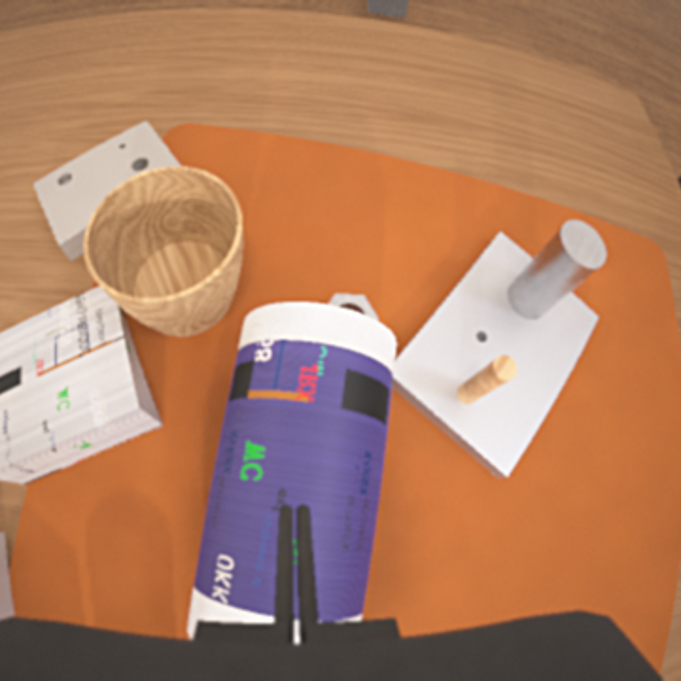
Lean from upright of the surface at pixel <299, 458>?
Approx. 88°.
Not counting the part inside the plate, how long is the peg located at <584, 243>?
Approx. 6.1 cm.
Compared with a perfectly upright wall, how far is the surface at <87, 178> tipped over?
Approx. 90°.
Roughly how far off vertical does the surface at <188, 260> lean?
Approx. 90°.
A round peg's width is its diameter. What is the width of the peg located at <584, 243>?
Approx. 2.7 cm.
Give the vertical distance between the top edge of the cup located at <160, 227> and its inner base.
Approx. 5.3 cm.
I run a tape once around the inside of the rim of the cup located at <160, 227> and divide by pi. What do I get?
Approx. 6.8 cm.
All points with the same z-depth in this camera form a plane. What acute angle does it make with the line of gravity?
Approx. 68°.
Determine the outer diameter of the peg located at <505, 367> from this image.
Approx. 1.1 cm.
